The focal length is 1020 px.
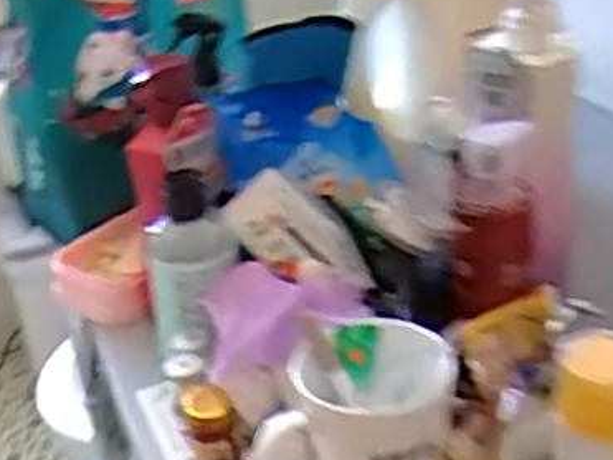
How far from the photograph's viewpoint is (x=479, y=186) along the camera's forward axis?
0.632 m

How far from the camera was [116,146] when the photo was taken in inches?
31.80

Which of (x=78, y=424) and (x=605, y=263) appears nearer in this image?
(x=605, y=263)

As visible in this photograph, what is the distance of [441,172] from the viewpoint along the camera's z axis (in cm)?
70.5

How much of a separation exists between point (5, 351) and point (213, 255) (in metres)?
1.472

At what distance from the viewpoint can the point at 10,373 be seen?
77.85 inches

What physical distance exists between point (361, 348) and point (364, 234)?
0.482 ft

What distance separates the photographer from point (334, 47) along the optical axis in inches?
29.20

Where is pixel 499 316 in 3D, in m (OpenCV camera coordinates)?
(0.120, 0.054, 0.649)

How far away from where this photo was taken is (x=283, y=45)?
773 millimetres

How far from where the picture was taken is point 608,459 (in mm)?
584

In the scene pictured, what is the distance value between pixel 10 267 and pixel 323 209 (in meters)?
1.062

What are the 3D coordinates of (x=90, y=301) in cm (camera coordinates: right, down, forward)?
(-16.5, 5.5, 77.3)

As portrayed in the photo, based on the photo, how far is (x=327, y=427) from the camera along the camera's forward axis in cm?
54.1

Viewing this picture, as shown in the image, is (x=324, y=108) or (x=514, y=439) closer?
(x=514, y=439)

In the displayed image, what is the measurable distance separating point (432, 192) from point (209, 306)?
0.185 metres

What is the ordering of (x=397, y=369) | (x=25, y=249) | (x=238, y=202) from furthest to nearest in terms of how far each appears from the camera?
(x=25, y=249)
(x=238, y=202)
(x=397, y=369)

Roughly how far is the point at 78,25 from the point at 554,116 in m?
0.371

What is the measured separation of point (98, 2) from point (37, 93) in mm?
85

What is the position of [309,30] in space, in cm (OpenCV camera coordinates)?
(0.2, -14.4, 73.6)

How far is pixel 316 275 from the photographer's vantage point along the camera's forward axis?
25.82 inches

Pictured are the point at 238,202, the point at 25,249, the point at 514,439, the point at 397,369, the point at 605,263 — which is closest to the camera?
the point at 397,369

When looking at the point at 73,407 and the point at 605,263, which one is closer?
the point at 605,263
